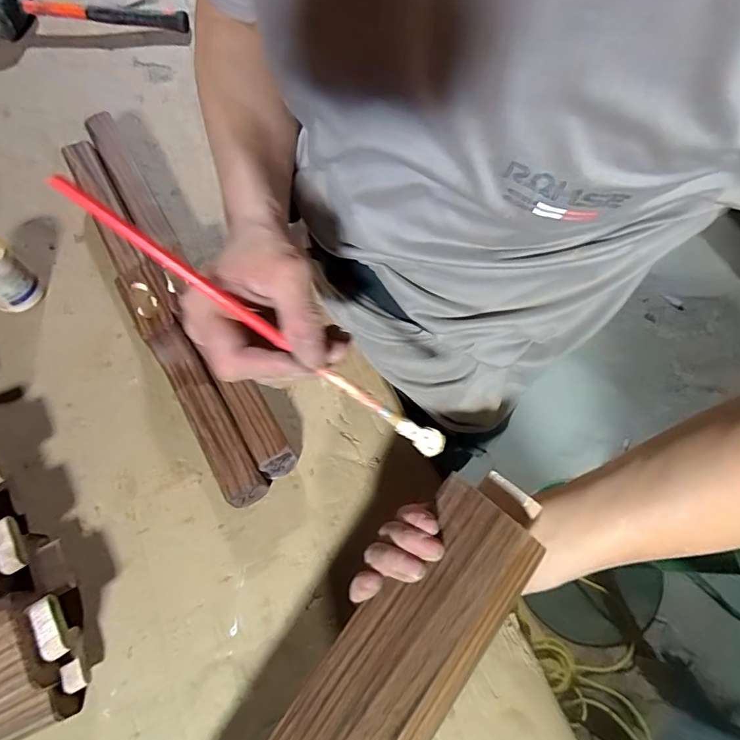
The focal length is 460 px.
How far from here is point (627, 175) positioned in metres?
0.207

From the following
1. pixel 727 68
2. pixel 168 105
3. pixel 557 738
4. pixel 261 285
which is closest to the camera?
pixel 727 68

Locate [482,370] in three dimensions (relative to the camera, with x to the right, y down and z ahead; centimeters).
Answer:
(10.4, -0.1, 42.3)

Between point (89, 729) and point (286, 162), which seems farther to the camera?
point (89, 729)

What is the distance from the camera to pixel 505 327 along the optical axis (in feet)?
1.154

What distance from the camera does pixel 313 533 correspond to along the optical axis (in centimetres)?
47.8

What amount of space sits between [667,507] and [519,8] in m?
0.295

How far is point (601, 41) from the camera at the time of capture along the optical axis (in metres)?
0.165

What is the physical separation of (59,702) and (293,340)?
0.402m

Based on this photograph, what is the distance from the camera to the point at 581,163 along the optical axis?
20.9cm

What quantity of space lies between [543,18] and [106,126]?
26.09 inches

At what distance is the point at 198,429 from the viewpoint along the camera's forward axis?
469mm

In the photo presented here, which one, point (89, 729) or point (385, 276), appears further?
point (89, 729)

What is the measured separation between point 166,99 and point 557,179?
78.3 centimetres

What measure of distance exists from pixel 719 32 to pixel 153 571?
0.556 metres

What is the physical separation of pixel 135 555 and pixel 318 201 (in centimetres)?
39.5

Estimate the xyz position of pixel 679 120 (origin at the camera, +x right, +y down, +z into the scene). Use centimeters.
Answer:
(12.2, -9.8, 17.8)

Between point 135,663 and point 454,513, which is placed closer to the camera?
point 454,513

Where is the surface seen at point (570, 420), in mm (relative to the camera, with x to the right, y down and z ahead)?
(598, 147, 1373)

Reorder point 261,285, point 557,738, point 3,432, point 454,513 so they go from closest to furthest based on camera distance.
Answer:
point 261,285
point 454,513
point 557,738
point 3,432

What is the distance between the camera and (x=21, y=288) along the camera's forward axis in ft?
1.827

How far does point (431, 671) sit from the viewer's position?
0.285 m

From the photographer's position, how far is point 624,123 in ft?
0.614
